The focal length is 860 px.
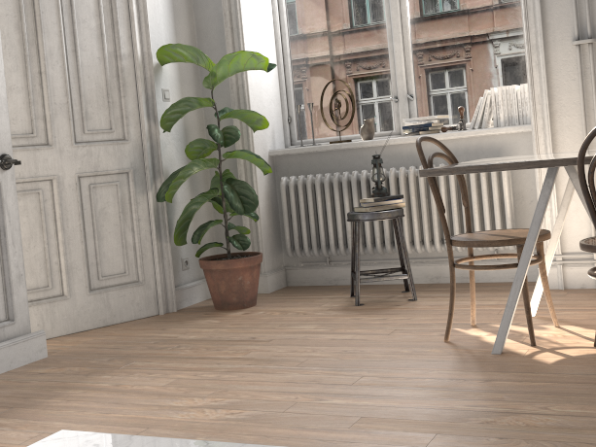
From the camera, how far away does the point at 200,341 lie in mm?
4347

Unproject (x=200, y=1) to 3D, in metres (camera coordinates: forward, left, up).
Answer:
(5.71, 0.65, 1.49)

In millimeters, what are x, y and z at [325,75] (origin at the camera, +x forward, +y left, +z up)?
(5936, -188, 1027)

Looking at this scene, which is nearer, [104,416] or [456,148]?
[104,416]

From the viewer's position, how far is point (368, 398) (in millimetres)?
3093

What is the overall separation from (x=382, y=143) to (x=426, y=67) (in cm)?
61

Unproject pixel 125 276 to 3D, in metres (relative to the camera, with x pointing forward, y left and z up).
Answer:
(5.12, 1.02, -0.31)

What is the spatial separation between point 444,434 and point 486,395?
0.43 meters

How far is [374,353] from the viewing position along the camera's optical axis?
12.4ft

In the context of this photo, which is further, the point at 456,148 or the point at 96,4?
the point at 456,148

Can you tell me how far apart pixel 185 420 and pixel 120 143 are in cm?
244

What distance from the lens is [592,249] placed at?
3.23 m

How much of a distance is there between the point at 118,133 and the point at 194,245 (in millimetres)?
956

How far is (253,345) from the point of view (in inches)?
163

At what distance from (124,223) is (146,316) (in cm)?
57

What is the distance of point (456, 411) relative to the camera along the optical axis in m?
2.86

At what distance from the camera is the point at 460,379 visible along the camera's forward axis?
3239 millimetres

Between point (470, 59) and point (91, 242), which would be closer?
point (91, 242)

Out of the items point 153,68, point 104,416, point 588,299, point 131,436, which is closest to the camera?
point 131,436

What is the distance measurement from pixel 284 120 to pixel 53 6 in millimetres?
1868

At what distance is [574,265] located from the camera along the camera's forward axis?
16.0 ft

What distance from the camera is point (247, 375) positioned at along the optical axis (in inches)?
141

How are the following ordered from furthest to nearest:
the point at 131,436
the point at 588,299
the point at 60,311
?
1. the point at 60,311
2. the point at 588,299
3. the point at 131,436
